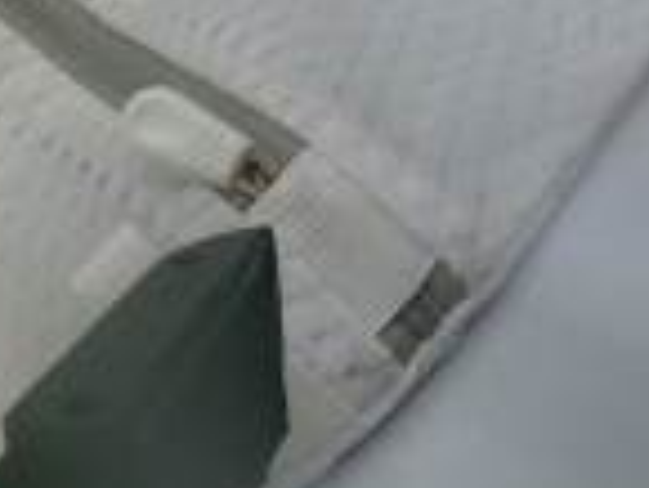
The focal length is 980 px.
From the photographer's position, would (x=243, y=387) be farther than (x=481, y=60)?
No

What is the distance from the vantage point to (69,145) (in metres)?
0.188

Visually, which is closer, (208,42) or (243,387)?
(243,387)

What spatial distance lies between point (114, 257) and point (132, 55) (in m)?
0.042

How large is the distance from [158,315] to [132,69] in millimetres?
116

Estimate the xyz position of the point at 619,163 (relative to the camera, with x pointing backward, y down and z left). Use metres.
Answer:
(-0.154, -0.013, -0.049)

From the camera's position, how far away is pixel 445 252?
0.156 metres

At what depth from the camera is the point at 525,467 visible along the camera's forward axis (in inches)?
5.41

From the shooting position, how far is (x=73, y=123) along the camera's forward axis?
0.624ft

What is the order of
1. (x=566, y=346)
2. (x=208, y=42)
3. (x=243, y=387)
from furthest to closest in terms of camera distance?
(x=208, y=42) → (x=566, y=346) → (x=243, y=387)

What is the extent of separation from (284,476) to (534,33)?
85mm

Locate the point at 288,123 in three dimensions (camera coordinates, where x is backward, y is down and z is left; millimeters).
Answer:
(-175, -21, 5)

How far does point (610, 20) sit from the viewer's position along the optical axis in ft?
0.542

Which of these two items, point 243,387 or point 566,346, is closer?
point 243,387

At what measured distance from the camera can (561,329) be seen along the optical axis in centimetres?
14.5

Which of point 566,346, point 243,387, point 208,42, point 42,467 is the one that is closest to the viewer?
point 42,467

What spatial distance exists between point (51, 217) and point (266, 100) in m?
0.043

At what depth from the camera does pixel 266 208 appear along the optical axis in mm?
168

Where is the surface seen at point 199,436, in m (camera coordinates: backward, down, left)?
(-0.082, 0.015, 0.009)

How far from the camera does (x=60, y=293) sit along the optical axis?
0.178 m

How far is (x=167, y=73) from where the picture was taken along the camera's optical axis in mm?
190

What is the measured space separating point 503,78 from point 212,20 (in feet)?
0.194

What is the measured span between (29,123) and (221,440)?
4.83 inches
